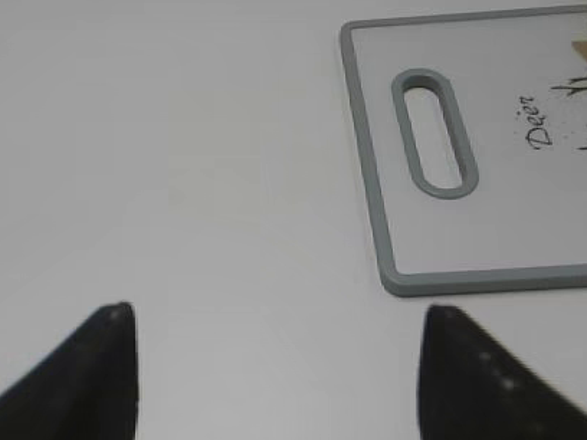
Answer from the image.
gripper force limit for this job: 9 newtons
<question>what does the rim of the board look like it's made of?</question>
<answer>it looks like grey plastic or rubber.</answer>
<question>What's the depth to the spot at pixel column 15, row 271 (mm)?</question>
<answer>400 millimetres</answer>
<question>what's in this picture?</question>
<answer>a white board with a grey rim and a handle slot lies on a plain pale surface, with two dark blurry gripper fingers at the bottom edge.</answer>
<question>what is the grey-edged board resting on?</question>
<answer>it's resting on a plain, pale surface.</answer>
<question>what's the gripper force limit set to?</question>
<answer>9 newtons</answer>
